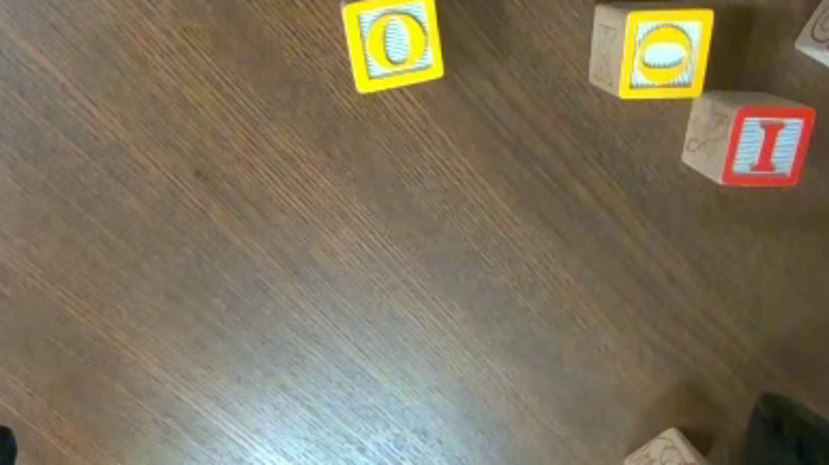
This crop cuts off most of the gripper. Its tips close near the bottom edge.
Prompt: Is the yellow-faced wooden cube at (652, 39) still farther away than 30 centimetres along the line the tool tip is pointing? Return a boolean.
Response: false

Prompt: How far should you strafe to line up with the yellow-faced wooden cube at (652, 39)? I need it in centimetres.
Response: 10.1 to the right

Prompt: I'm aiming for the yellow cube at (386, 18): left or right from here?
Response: right

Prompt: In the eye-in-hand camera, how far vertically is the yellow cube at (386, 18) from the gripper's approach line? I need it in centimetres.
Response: 2.7 up

